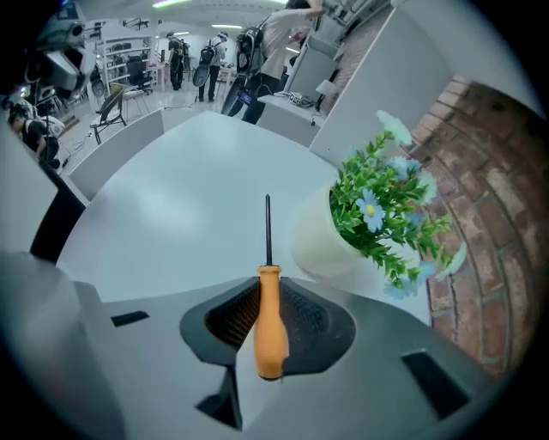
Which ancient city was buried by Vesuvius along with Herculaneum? Pompeii was buried along with Herculaneum when Vesuvius erupted in AD 79.
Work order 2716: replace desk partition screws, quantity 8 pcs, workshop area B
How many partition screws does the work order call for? The work order calls for 8 partition screws.
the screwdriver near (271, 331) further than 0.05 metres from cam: Yes.
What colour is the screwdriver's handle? The screwdriver's handle is orange.
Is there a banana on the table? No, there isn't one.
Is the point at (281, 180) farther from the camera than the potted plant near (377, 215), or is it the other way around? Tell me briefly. The point at (281, 180) lies farther out.
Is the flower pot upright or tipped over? It's upright.
